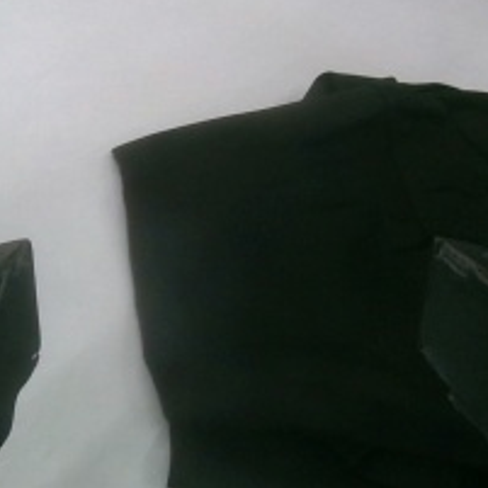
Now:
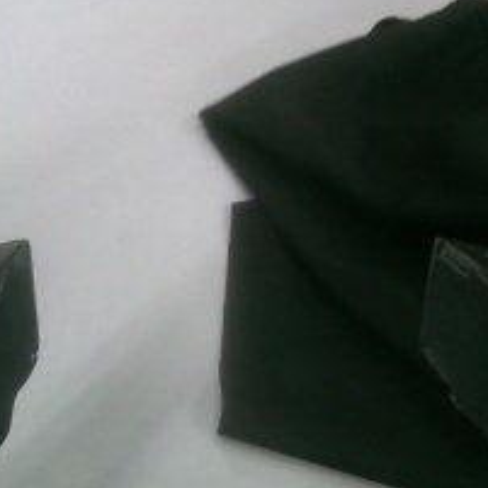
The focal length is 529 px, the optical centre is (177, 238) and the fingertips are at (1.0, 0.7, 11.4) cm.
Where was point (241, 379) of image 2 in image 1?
[190, 432]
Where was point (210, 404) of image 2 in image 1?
[159, 459]
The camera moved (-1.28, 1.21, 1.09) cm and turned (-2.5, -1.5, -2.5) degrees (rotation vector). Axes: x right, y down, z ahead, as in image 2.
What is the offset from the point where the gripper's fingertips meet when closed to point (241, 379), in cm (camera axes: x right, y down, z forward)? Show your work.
In image 1: (190, 432)
Lens distortion: small
With the camera's turn undone = (190, 432) rotated by (2.5, 1.5, 2.5) degrees = (196, 407)
Parallax in x = 196 − 241 = -45 px
Pixels from centre = 196 − 177 = 19 px
Depth = (focal length × move right − pixels from centre × move ahead) / parallax = (529 × (-1.28) − 19 × 1.09) / (-45) = (-677.12 − 20.71) / (-45) = -697.83 / (-45) = 15.5 cm
Right of the camera = (x − centre x) × depth / focal length = (241 − 177) × 15.5 / 529 = 1.9 cm
Down from the camera = (y − centre y) × depth / focal length = (379 − 238) × 15.5 / 529 = 4.1 cm
Offset = (right, down, depth) − fingertips = (1.9, 4.1, 15.5) − (1.0, 0.7, 11.4) = (0.9, 3.4, 4.1) cm
Between the fingers? no
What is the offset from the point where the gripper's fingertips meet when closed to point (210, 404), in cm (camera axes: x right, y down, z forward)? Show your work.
In image 1: (159, 459)
Lens distortion: small
With the camera's turn undone = (159, 459) rotated by (2.5, 1.5, 2.5) degrees = (164, 432)
Parallax in x = 164 − 210 = -46 px
Pixels from centre = 164 − 177 = -13 px
Depth = (focal length × move right − pixels from centre × move ahead) / parallax = (529 × (-1.28) − (-13) × 1.09) / (-46) = (-677.12 − (-14.17)) / (-46) = -662.95 / (-46) = 14.4 cm
Right of the camera = (x − centre x) × depth / focal length = (210 − 177) × 14.4 / 529 = 0.9 cm
Down from the camera = (y − centre y) × depth / focal length = (404 − 238) × 14.4 / 529 = 4.5 cm
Offset = (right, down, depth) − fingertips = (0.9, 4.5, 14.4) − (1.0, 0.7, 11.4) = (-0.1, 3.8, 3.0) cm
Between the fingers? no
